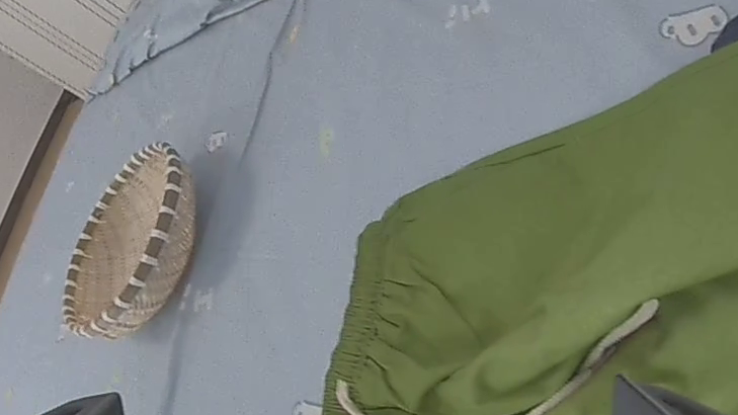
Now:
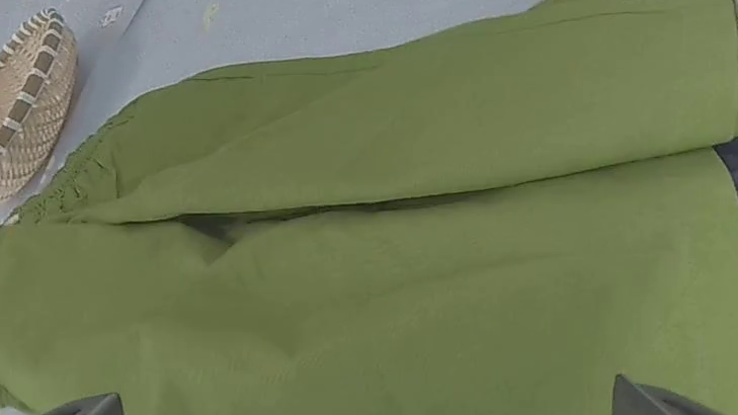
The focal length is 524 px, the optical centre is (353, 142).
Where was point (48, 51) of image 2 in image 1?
[173, 188]
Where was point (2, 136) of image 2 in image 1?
[140, 271]
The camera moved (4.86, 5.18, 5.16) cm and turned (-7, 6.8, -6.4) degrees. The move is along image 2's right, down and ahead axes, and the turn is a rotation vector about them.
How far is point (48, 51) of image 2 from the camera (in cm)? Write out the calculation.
In image 1: (173, 188)
Lens distortion: too large to triangulate
Depth by eye ≈ 49.5 cm
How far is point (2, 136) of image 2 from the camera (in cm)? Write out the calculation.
In image 1: (140, 271)
Lens distortion: too large to triangulate
Depth by eye ≈ 45.5 cm
